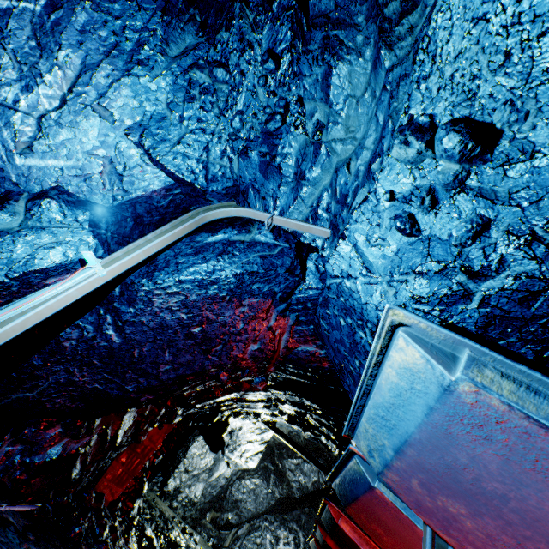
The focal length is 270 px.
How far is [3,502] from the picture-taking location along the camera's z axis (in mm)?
3078

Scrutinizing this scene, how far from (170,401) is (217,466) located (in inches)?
449

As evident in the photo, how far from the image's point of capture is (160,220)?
3.70m

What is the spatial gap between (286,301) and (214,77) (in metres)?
2.58

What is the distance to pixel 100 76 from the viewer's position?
2.70m

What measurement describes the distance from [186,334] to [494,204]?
10.5 ft

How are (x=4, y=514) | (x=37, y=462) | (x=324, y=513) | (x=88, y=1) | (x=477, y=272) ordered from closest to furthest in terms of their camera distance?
(x=477, y=272) < (x=88, y=1) < (x=4, y=514) < (x=37, y=462) < (x=324, y=513)

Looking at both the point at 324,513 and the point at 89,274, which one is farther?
the point at 324,513

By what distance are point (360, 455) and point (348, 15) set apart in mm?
4319

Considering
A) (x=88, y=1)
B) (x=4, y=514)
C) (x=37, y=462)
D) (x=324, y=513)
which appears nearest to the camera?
(x=88, y=1)

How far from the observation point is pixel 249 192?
11.1 feet

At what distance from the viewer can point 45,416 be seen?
355 cm

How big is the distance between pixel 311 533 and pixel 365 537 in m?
12.5

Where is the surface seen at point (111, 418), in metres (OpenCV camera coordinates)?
(-2.54, 2.24, 4.27)

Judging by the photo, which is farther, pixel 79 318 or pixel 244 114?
pixel 79 318

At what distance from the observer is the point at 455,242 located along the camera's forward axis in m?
1.26

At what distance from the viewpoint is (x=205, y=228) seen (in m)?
3.57

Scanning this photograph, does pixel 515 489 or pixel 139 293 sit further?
pixel 139 293

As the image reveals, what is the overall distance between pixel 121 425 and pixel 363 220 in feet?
16.0

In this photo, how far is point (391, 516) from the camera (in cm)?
296

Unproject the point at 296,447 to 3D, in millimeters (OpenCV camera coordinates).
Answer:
(798, 6307, 10016)

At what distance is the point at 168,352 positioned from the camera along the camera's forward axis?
3.47 meters

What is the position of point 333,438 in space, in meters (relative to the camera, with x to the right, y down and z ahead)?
(1.34, 3.75, 6.27)
